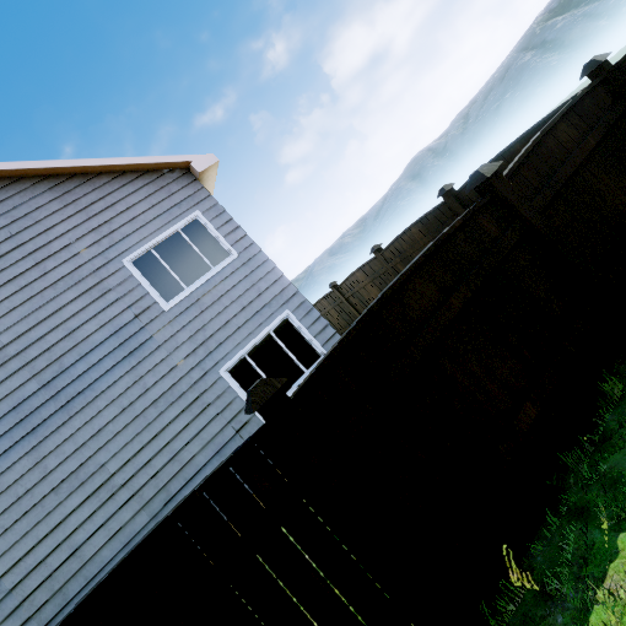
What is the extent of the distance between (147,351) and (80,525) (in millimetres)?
3004

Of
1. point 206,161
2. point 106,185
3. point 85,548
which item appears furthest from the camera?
point 206,161

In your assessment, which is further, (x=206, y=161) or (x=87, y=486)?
(x=206, y=161)

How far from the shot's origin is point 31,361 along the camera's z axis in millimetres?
6778

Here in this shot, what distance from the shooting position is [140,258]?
25.9 ft

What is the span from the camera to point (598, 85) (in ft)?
17.1

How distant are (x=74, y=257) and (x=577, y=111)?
8498 mm

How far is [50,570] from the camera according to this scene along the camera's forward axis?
6.25 metres

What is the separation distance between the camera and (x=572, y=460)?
336cm

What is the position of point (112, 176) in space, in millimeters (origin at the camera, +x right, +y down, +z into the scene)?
(-4394, -3006, 8025)

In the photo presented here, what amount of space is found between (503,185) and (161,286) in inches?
253

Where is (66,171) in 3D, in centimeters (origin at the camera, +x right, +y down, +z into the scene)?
(-518, -299, 763)

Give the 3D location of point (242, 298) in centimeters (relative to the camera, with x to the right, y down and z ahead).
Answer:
(-155, -34, 837)

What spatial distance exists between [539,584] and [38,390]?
24.4 ft

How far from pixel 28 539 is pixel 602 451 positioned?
7.81 m

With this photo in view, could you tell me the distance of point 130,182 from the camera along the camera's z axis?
814 cm

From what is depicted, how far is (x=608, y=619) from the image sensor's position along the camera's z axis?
2498 millimetres

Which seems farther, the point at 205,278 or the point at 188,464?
the point at 205,278

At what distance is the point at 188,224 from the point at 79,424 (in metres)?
4.47

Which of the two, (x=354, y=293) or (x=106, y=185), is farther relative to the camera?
(x=354, y=293)

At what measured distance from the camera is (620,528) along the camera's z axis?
2841 millimetres

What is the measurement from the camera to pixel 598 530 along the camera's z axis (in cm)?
293

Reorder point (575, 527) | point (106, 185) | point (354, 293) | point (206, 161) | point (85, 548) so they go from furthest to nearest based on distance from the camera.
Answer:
1. point (354, 293)
2. point (206, 161)
3. point (106, 185)
4. point (85, 548)
5. point (575, 527)
